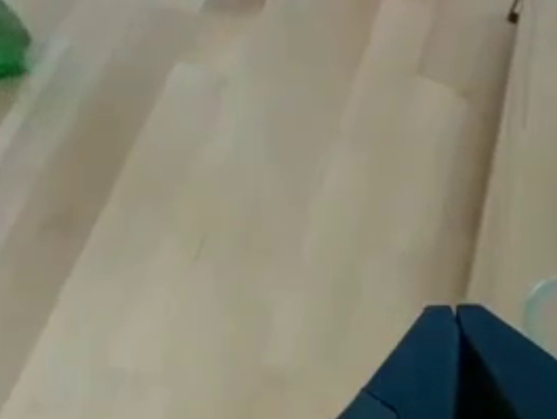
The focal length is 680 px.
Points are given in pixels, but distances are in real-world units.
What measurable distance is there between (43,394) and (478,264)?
288 millimetres

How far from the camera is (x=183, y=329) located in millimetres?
467

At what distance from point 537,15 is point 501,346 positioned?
524 millimetres

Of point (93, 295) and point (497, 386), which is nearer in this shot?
point (497, 386)

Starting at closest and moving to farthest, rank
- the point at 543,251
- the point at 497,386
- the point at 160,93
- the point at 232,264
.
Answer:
the point at 497,386 → the point at 543,251 → the point at 232,264 → the point at 160,93

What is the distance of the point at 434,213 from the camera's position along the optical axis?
1.669 ft

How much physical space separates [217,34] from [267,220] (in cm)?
17.1

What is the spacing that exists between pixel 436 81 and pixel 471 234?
0.14m

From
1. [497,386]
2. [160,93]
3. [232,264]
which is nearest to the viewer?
[497,386]

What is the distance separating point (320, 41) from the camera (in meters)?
0.57

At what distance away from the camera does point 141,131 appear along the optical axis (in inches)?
20.87

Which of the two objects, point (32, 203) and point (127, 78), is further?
point (127, 78)

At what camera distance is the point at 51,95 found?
0.54m

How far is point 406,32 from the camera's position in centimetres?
58.4

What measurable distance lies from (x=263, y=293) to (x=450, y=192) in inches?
6.48

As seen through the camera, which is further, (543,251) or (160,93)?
(160,93)

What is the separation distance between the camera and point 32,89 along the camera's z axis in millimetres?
542

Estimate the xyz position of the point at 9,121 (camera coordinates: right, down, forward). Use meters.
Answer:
(-0.192, -0.064, 0.529)

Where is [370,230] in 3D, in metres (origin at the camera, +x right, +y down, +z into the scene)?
(0.070, 0.016, 0.501)

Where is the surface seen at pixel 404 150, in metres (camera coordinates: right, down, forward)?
(0.101, -0.047, 0.532)

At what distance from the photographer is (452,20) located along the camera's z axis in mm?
592

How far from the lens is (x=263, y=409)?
17.52 inches

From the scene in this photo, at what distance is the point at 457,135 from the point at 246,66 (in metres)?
0.18
